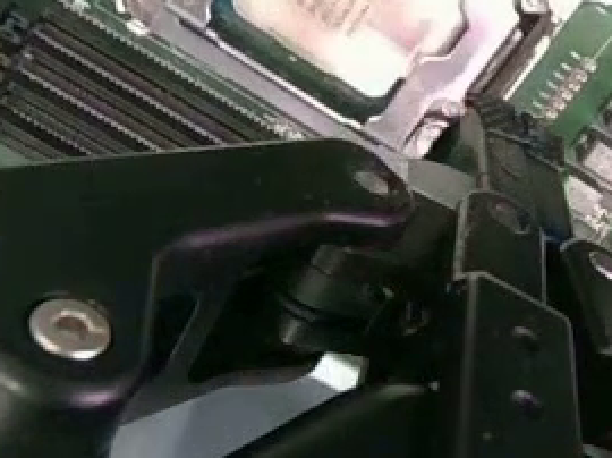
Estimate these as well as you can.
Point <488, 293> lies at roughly 9.5 centimetres from the camera.
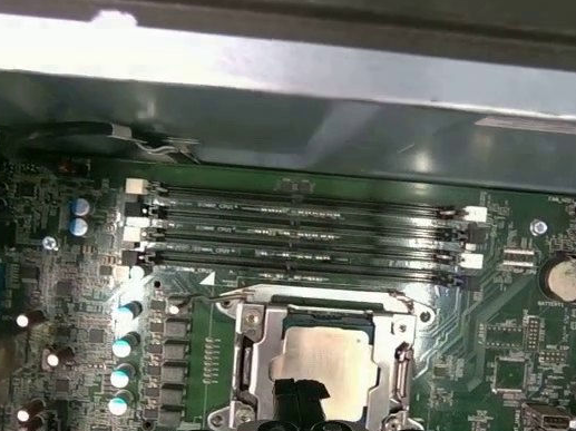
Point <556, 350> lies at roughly 21.7 centimetres from the camera.
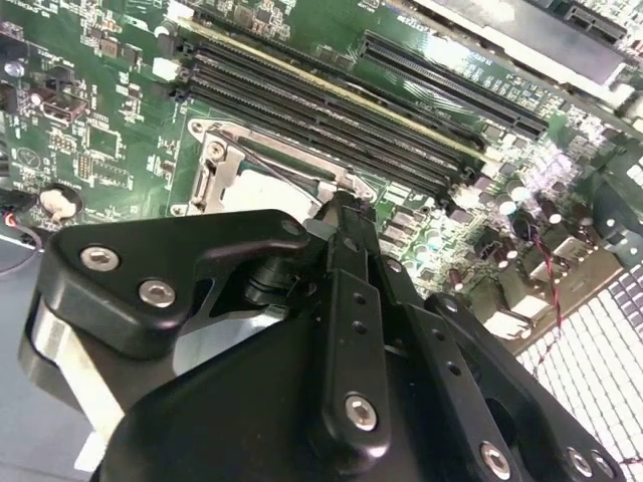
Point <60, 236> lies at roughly 7.0 centimetres from the camera.
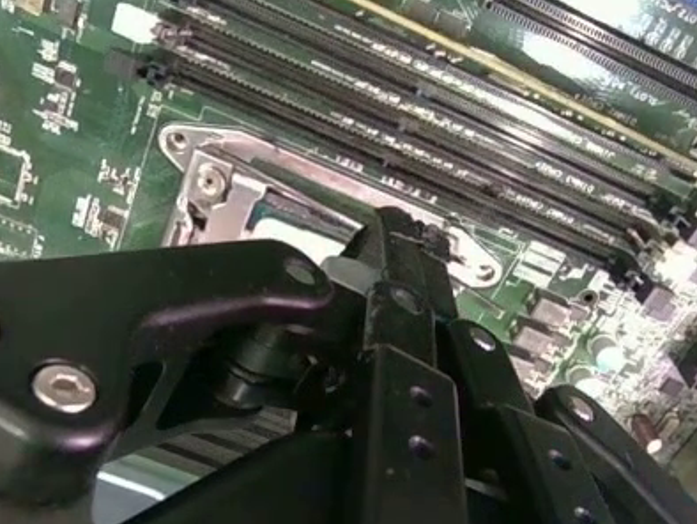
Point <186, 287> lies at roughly 9.3 centimetres from the camera.
